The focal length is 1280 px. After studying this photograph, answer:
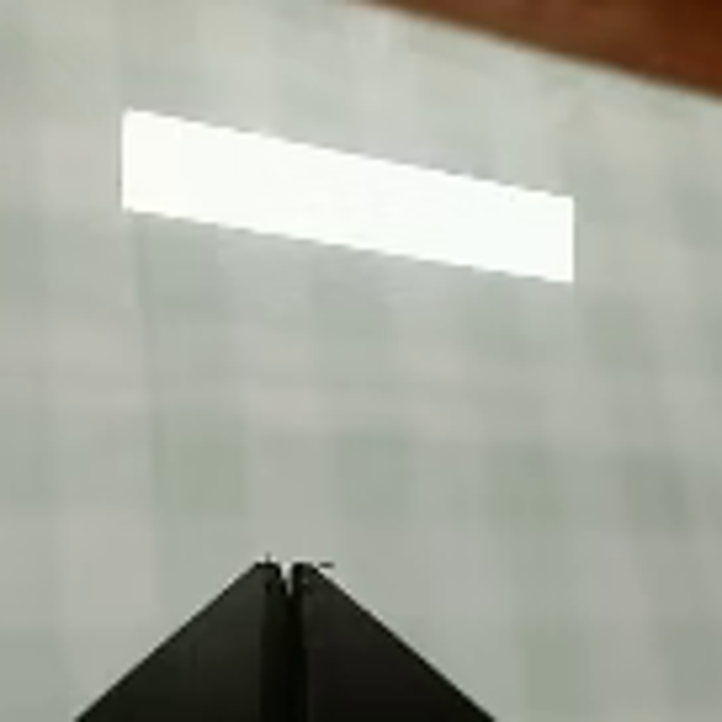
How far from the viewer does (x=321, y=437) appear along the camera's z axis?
1.650 feet

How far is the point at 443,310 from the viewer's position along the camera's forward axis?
56.2 cm

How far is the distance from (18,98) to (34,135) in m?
0.017

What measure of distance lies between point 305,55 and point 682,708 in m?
0.331

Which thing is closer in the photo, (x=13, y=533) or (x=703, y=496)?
(x=13, y=533)

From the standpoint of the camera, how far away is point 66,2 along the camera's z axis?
0.523 metres

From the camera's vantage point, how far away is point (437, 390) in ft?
1.778

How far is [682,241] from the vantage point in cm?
66.8

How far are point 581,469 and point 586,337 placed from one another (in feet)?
0.226

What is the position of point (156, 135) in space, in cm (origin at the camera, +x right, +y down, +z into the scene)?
(-8.3, -9.2, 52.2)

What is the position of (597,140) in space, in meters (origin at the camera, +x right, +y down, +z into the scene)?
(0.121, -0.113, 0.665)

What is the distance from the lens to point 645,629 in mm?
548

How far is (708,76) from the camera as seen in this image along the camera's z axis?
2.383 feet

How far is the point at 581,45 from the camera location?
0.684 metres

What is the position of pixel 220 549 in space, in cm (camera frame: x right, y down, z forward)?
(-5.1, 6.9, 46.1)

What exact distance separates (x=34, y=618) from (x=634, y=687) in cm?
25.6

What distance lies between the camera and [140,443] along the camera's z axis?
1.513ft

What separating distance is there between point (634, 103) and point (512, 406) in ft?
0.730

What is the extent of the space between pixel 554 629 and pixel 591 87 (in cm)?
30.1

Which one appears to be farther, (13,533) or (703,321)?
(703,321)

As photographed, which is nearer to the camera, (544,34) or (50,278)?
(50,278)
